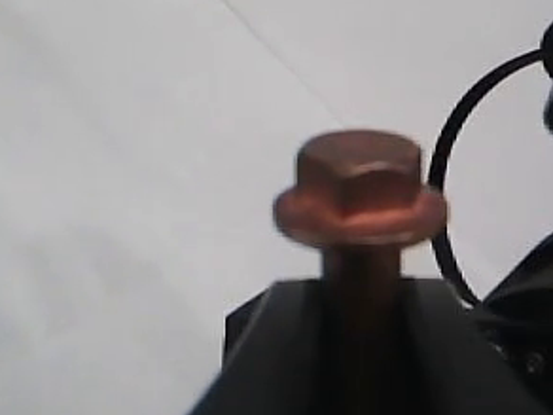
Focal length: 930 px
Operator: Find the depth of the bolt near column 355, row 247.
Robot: 0.100 metres
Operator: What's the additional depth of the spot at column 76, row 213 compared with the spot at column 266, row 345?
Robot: 0.386 metres
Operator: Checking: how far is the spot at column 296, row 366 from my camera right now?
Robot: 0.095 metres
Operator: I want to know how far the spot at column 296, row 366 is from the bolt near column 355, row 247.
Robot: 0.014 metres
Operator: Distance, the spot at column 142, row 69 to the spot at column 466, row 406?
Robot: 0.566 metres
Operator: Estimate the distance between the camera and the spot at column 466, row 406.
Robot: 0.086 metres
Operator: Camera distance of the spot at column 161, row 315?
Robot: 0.471 metres
